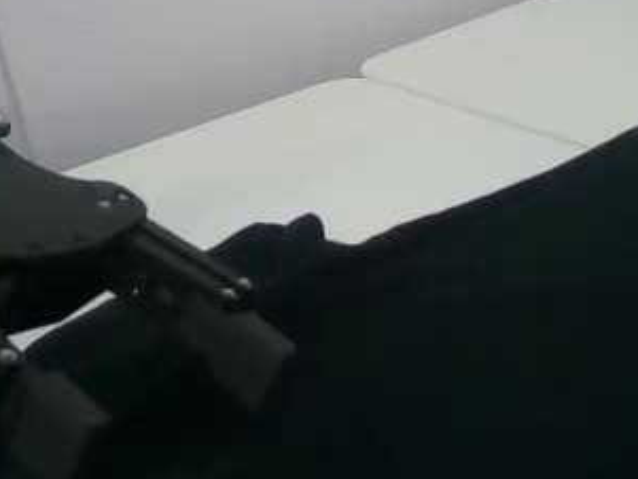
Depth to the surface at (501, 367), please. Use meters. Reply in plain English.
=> The surface at (501, 367) has a depth from the camera of 0.476 meters.
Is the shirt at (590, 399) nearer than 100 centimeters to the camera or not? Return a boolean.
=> True
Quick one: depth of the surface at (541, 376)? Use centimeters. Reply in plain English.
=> In this image, the depth of the surface at (541, 376) is roughly 46.6 centimeters.
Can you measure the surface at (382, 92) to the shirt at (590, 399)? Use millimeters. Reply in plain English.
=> As the crow flies, the surface at (382, 92) to the shirt at (590, 399) is 416 millimeters.
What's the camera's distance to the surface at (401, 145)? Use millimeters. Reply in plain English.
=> Looking through the camera, the surface at (401, 145) is about 728 millimeters away.
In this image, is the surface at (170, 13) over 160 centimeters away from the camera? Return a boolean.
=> False
